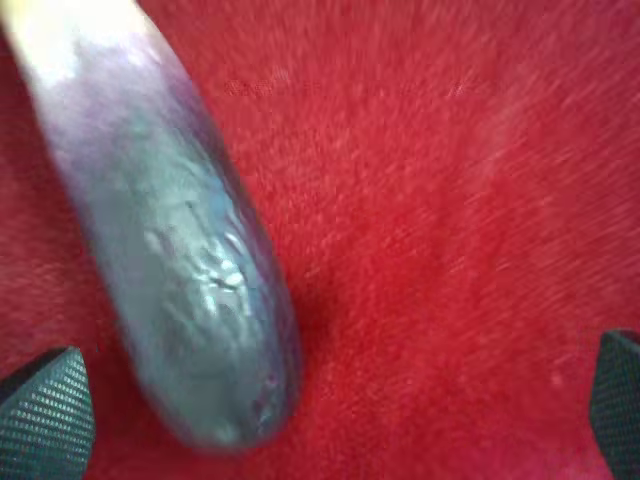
does the gripper need to shift right to line up with the dark purple eggplant toy at (191, 301)
Answer: no
Along the approach axis only, how far from the fingertips to the dark purple eggplant toy at (191, 301)? Give it in millimetres.
Answer: 21
